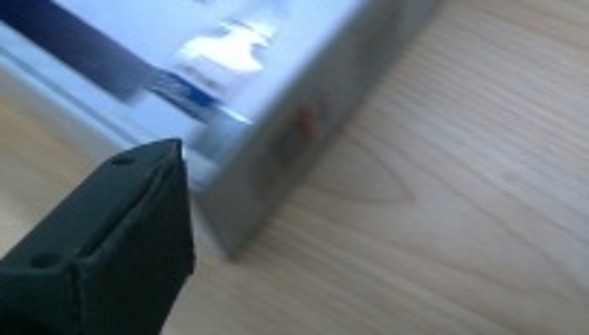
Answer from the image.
<question>Of the spot at x=336, y=223 and the spot at x=293, y=64, which has the smaller depth?</question>
<answer>The spot at x=293, y=64</answer>
<question>The spot at x=379, y=70 to the spot at x=368, y=88, how far, in cm?</question>
<answer>0.5 centimeters</answer>
<question>How far is the spot at x=466, y=197 to the spot at x=88, y=44, in cm?</question>
<answer>8.2 centimeters</answer>
<question>Taking depth into account, what's the distance between the spot at x=293, y=64 and the spot at x=336, y=223, in cm?</question>
<answer>3.8 centimeters</answer>
<question>Is the spot at x=379, y=70 nearer to the camera than the spot at x=88, y=44, or the other way round?</question>
<answer>The spot at x=88, y=44</answer>
<question>Need to know if the spot at x=573, y=298 is further from the camera than the spot at x=368, y=88. Answer yes or no.</question>
<answer>No</answer>
<question>Estimate how far from the lens the spot at x=466, y=197 is. Use cm.</question>
<answer>13.3 centimeters</answer>
